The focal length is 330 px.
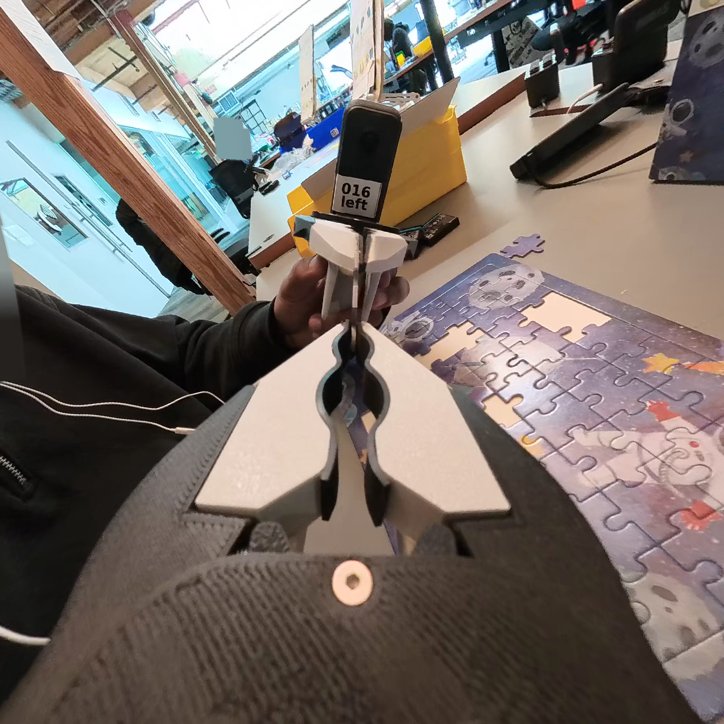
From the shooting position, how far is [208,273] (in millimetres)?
1806

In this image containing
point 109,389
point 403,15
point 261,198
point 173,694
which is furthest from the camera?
point 403,15

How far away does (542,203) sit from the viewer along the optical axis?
1.211ft

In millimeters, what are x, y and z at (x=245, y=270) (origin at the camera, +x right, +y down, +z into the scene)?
(-826, -653, 2292)

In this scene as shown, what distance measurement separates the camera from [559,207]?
34.6 centimetres

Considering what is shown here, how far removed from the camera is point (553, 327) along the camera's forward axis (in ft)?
0.813

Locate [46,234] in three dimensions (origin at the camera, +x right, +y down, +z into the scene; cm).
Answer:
(-340.9, -138.6, 344.7)

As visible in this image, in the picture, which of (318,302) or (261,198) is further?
(261,198)

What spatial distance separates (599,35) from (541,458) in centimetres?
322.5

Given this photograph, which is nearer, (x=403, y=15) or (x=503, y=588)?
(x=503, y=588)

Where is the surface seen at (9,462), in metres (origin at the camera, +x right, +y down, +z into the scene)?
(-0.226, 0.063, 0.208)

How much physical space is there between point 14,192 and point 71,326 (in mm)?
4933

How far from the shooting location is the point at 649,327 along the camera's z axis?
0.694 feet

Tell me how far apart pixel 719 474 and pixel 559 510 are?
0.480 feet

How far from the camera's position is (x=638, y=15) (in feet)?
1.341

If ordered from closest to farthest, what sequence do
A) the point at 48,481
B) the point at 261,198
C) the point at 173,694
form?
1. the point at 173,694
2. the point at 48,481
3. the point at 261,198

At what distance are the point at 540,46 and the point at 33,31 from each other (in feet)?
9.426

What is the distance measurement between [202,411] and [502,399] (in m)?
0.279

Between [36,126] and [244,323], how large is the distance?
21.480 feet

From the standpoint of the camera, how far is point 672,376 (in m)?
0.186

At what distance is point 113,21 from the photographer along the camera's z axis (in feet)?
13.891

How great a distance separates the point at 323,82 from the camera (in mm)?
4826

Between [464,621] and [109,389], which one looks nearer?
[464,621]
